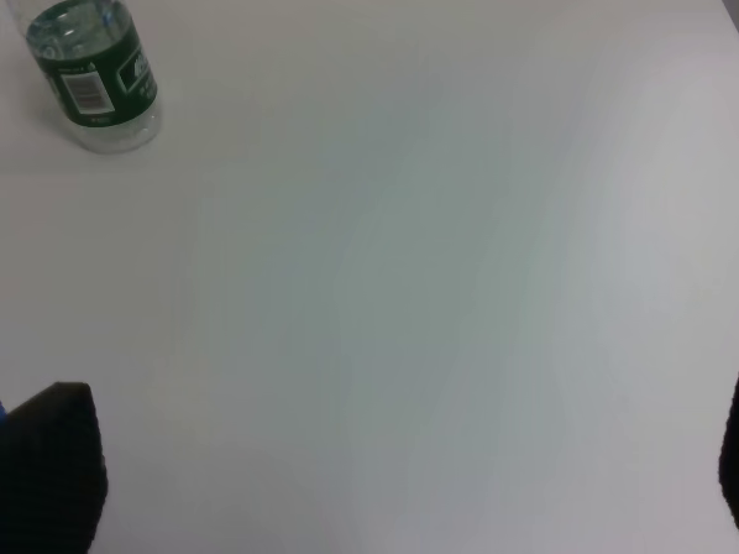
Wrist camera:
How big is the gap between the gripper tips and the bottle?
Answer:
0.355 metres.
